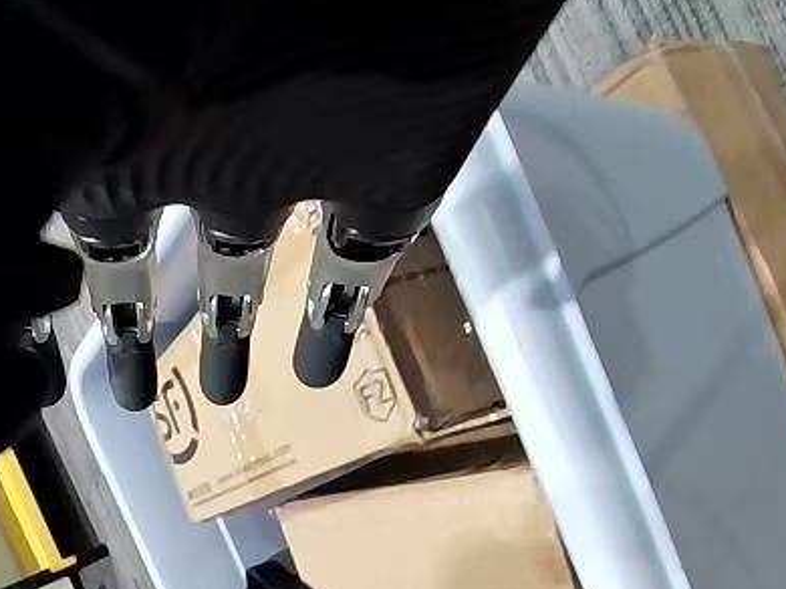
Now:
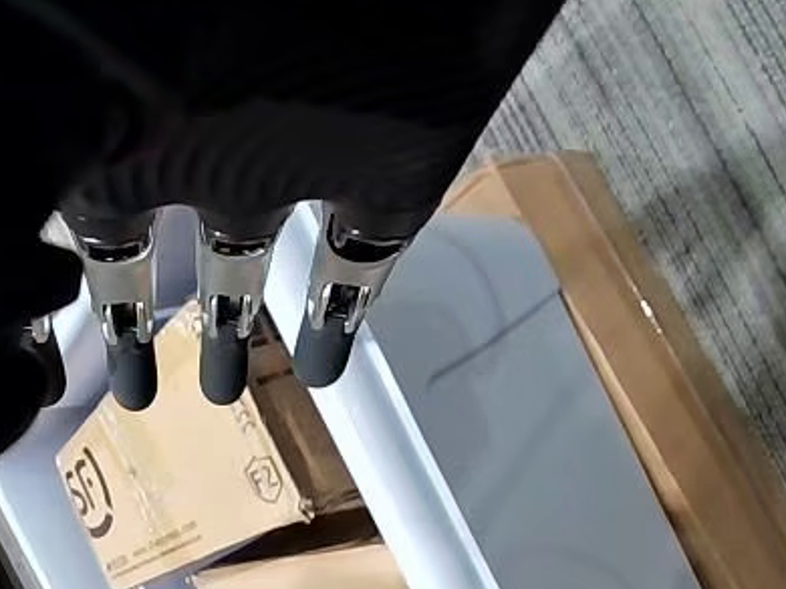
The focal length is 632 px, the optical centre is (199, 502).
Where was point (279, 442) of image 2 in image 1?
[396, 353]
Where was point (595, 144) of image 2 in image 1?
[772, 36]
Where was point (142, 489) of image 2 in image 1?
[233, 410]
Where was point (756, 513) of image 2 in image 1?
out of view
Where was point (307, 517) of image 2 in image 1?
[421, 438]
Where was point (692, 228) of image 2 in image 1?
out of view
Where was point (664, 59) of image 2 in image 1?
out of view
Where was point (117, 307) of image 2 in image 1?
on the gripper
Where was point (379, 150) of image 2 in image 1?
on the gripper
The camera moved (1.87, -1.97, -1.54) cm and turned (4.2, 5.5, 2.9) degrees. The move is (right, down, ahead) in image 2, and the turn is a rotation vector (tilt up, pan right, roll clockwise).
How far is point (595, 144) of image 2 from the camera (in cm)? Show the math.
In image 1: (772, 36)
Lens distortion: too large to triangulate
Depth by eye ≈ 45.2 cm
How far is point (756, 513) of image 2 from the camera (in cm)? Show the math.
In image 1: out of view, so can't triangulate
Depth by eye ≈ 42.8 cm
